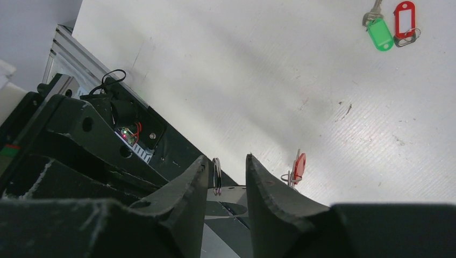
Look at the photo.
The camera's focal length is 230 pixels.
In the camera image, which side of the green-tagged key seen at 377,28, left or right, is the one farther from the gripper?
right

To keep clear of the green-tagged key seen at 377,28, which way should the gripper head, left or right, from the camera's view?
left

To hide the red tag seen at 404,12, which half of the photo should you cover, the right or left?
right

During a left-to-right gripper sweep in the camera's view, is the red tag seen at 404,12 reached after or before the gripper's present spot?
after

